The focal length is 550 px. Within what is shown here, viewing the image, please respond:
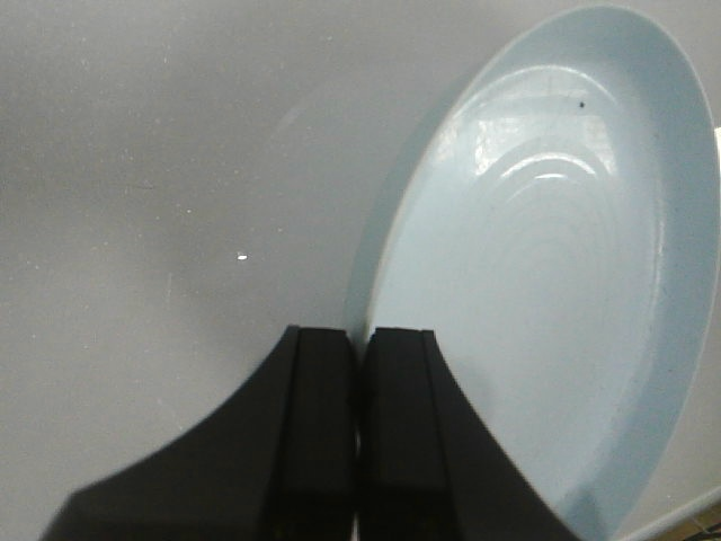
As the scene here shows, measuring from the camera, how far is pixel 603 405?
0.744 ft

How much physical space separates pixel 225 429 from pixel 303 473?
0.043 ft

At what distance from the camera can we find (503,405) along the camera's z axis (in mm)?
195

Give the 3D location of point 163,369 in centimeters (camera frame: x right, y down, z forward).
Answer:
(-7.1, 4.5, 20.0)

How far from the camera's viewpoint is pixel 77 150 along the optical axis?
0.581 ft

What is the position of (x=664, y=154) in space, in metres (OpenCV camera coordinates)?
(0.114, -0.034, 0.210)

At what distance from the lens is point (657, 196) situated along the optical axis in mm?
217

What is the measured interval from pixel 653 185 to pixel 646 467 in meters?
0.12

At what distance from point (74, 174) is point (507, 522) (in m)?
0.17

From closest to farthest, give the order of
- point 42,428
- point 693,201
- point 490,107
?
point 490,107
point 42,428
point 693,201

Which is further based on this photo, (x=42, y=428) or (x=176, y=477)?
(x=42, y=428)

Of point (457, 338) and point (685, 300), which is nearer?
point (457, 338)

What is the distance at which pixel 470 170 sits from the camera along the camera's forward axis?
163 millimetres

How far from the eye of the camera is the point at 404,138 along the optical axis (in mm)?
213

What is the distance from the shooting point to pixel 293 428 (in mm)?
83

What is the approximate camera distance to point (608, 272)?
0.21 meters

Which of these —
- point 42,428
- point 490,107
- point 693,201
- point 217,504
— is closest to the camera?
point 217,504

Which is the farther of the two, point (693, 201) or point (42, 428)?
point (693, 201)

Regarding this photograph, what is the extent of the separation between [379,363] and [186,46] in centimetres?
13.3

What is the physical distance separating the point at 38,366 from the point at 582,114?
0.655 ft

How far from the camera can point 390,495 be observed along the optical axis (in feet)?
0.24

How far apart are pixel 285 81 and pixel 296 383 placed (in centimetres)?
13.0

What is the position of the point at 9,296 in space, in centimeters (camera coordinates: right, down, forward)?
(-11.3, 1.7, 17.9)
